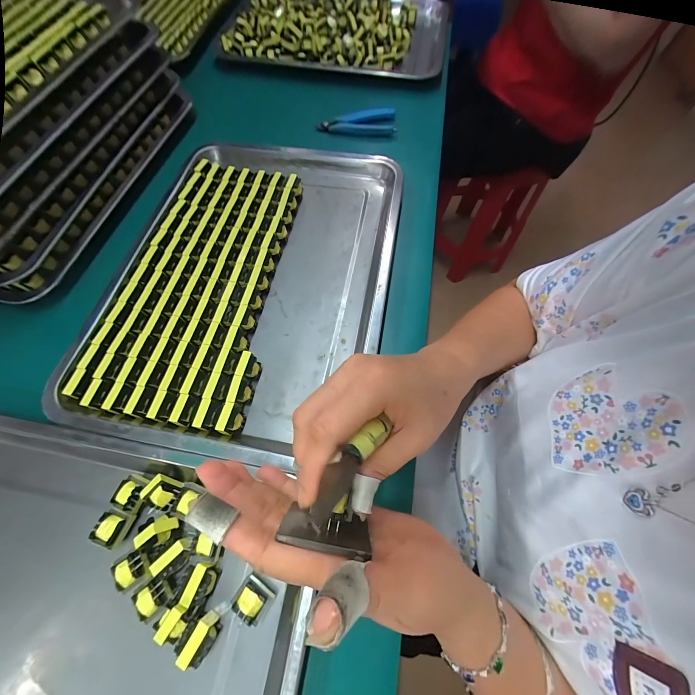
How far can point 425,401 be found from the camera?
17.4cm

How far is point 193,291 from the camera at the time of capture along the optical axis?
0.303 m

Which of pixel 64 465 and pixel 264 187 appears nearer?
pixel 64 465

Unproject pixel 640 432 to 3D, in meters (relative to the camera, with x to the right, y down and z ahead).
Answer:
(0.171, 0.050, 0.172)

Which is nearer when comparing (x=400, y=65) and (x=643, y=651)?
(x=643, y=651)

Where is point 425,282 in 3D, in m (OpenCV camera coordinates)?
(0.211, -0.175, 0.789)

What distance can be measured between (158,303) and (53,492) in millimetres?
182

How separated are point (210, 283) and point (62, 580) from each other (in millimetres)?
266

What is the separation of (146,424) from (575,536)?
33.1 cm

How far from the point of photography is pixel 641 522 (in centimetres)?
16.5

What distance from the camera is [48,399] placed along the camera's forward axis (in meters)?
0.258

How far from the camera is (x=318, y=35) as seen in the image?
50.7 centimetres

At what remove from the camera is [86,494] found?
0.800 ft

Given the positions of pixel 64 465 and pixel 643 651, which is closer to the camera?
pixel 643 651

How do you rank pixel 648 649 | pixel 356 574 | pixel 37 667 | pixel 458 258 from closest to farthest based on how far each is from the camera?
pixel 356 574 < pixel 648 649 < pixel 37 667 < pixel 458 258

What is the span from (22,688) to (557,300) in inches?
19.32

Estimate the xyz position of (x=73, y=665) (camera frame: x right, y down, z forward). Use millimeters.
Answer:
(-188, 219, 202)

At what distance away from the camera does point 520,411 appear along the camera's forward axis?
25.2 cm

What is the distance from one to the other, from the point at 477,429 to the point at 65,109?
56.6cm

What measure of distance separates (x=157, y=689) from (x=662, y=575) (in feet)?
1.045

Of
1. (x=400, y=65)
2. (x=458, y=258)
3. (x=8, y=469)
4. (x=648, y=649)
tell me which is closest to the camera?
(x=648, y=649)

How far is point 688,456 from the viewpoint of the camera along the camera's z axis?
152mm

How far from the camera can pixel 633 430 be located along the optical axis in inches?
6.95
